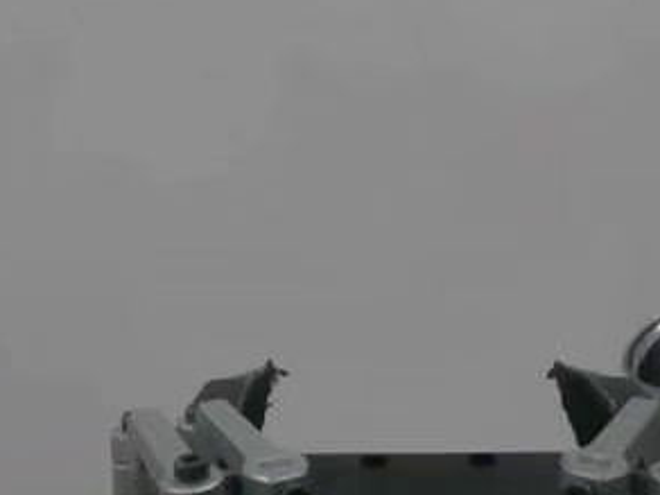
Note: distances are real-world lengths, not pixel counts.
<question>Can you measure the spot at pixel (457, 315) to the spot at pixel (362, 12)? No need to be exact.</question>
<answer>300 mm</answer>
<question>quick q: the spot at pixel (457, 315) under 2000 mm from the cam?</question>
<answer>yes</answer>
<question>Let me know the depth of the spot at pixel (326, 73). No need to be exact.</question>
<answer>693 mm</answer>
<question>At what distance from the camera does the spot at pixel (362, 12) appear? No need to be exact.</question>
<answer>692 mm</answer>
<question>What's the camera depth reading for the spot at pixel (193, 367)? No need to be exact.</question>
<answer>700 mm</answer>
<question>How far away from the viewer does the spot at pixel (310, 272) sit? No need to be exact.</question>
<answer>700 mm</answer>
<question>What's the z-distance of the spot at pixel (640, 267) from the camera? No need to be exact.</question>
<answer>712 mm</answer>
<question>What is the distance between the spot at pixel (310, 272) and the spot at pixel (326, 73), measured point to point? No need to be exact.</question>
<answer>187 mm</answer>
